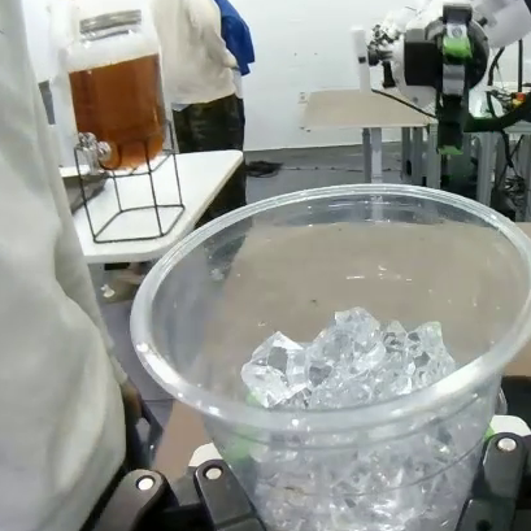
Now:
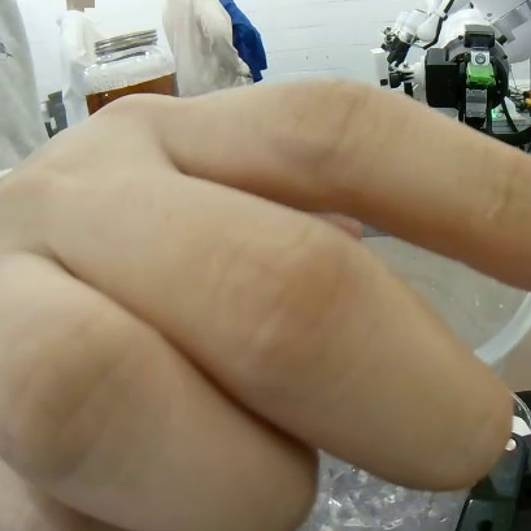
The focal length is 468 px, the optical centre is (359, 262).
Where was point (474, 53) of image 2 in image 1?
[451, 27]
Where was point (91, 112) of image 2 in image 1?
[74, 91]
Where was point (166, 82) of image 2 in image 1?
[149, 63]
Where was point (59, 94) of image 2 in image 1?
[47, 82]
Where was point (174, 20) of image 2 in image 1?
[163, 9]
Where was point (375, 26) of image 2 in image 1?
[365, 24]
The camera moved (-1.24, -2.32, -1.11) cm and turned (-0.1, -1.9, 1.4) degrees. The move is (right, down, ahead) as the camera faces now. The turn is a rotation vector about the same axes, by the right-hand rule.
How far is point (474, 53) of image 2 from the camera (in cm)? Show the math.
In image 1: (451, 27)
Lens distortion: too large to triangulate
Depth: about 37.1 cm
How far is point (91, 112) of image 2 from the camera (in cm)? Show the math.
In image 1: (74, 91)
Lens distortion: too large to triangulate
Depth: about 63.3 cm
